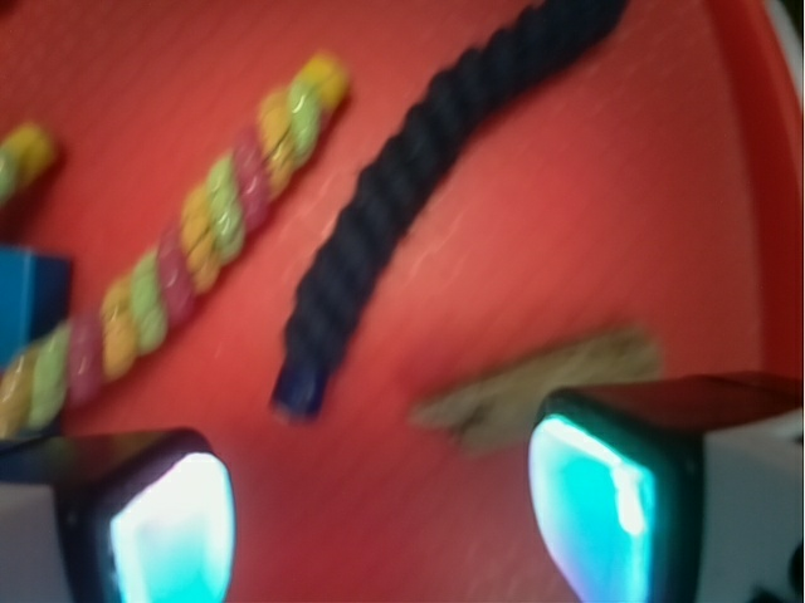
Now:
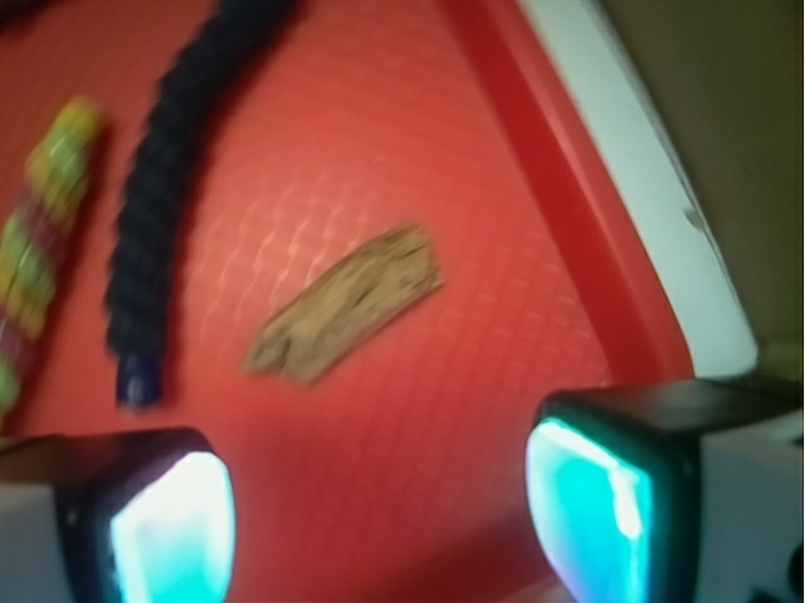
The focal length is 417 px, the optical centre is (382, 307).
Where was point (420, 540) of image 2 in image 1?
out of view
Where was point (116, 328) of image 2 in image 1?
[303, 325]
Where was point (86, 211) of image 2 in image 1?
[295, 179]
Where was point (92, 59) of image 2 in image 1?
[351, 13]
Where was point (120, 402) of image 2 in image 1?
[276, 401]
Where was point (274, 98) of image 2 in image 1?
[531, 136]
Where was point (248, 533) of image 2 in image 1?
[341, 561]
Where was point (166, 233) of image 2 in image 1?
[388, 245]
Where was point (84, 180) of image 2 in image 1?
[312, 149]
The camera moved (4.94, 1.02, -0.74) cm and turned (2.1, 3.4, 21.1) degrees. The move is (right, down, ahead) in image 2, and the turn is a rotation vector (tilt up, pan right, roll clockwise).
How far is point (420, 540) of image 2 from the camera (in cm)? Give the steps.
In image 1: out of view, so can't triangulate
Estimated depth ≈ 12.4 cm
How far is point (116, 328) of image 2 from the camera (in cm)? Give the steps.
In image 1: (303, 325)
Lens distortion: too large to triangulate
Estimated depth ≈ 10.8 cm
